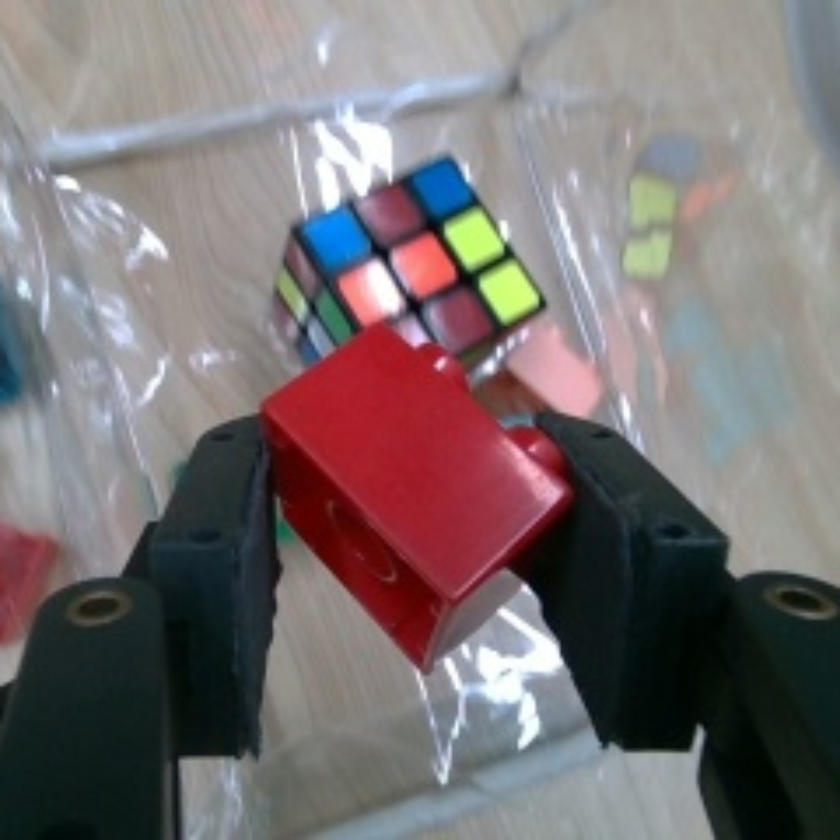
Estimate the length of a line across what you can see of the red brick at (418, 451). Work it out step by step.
Physical span ≈ 2.7 cm
Edges: (326, 561), (468, 393)
Span in the image = √((468 − 326)² + (561 − 393)²) = 220 px
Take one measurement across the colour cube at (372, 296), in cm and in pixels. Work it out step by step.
Physical span ≈ 7.4 cm
Edges: (289, 334), (502, 238)
Span in the image = √((502 − 289)² + (334 − 238)²) = 234 px
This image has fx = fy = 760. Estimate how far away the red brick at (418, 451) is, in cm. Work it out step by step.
Depth = focal length × physical span ÷ span in the image = 760 × 2.7 ÷ 220 = 9.3 cm
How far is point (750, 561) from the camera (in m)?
0.276
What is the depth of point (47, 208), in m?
0.257
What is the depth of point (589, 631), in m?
0.081
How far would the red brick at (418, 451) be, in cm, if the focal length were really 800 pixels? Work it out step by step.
Depth = focal length × physical span ÷ span in the image = 800 × 2.7 ÷ 220 = 9.8 cm
